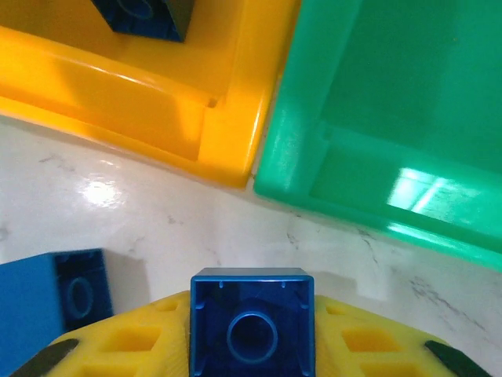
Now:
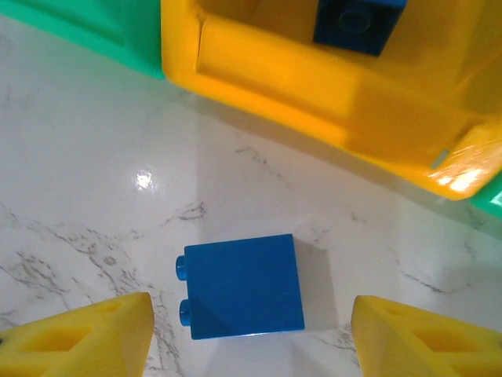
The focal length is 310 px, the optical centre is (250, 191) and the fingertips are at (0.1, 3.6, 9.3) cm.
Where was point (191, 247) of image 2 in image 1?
out of view
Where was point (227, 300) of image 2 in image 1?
out of view
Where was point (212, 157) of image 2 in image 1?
[14, 170]
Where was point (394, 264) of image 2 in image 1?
[216, 265]
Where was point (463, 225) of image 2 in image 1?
[285, 214]
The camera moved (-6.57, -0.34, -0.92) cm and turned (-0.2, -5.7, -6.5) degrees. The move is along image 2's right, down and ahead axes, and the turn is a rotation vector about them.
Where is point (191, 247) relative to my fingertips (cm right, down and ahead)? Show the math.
Match in image 1: out of view, so can't triangulate
Depth ≈ 10.9 cm
Right of the camera = (x - centre x) × depth / focal length = (191 - 250) × 10.9 / 310 = -2.1 cm
Down from the camera = (y - centre y) × depth / focal length = (247 - 191) × 10.9 / 310 = 2.0 cm
Offset = (right, down, depth) - fingertips = (-2.1, 2.0, 10.9) - (0.1, 3.6, 9.3) = (-2.2, -1.6, 1.6) cm
Between the fingers? no
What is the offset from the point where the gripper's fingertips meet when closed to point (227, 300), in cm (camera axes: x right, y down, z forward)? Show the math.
Match in image 1: out of view, so can't triangulate
Depth ≈ 10.4 cm
Right of the camera = (x - centre x) × depth / focal length = (227 - 250) × 10.4 / 310 = -0.8 cm
Down from the camera = (y - centre y) × depth / focal length = (300 - 191) × 10.4 / 310 = 3.7 cm
Offset = (right, down, depth) - fingertips = (-0.8, 3.7, 10.4) - (0.1, 3.6, 9.3) = (-0.9, 0.1, 1.1) cm
Between the fingers? maybe
